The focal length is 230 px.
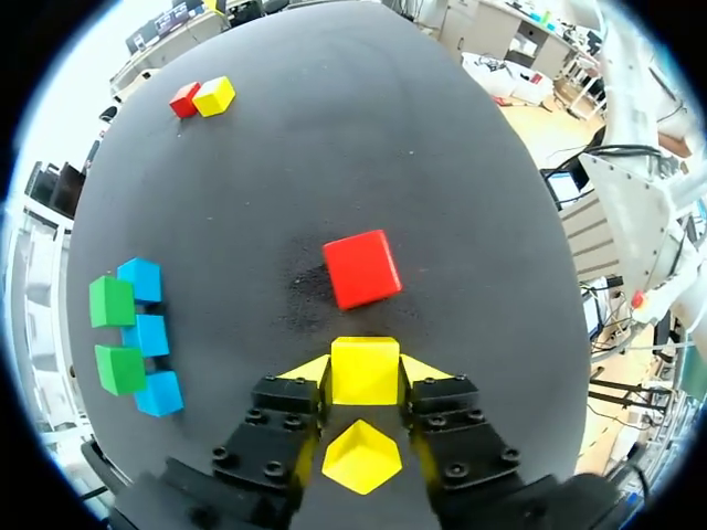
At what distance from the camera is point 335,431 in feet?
0.387

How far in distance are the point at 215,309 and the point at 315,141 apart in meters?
0.140

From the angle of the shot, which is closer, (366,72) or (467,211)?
(467,211)

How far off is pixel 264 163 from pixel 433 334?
0.167 m

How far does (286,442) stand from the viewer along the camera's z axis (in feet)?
0.169

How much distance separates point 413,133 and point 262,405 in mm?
195

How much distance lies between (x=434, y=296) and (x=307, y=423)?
0.100 m

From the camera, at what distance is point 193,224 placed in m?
0.142

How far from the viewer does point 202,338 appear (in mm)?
127

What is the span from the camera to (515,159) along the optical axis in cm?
15.6

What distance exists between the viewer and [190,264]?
13.6cm

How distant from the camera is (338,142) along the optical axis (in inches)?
6.06

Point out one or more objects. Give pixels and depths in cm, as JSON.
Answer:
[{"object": "gripped yellow cube", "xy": [365, 368], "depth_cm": 9.5}]

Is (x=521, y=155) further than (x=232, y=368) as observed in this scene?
Yes

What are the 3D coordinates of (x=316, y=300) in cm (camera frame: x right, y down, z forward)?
(-2.8, 1.8, 13.3)

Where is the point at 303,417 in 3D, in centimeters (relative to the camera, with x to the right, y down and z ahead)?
(-2.0, 5.0, 6.5)

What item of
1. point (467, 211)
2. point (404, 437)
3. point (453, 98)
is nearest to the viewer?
point (404, 437)

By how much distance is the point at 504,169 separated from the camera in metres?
0.153
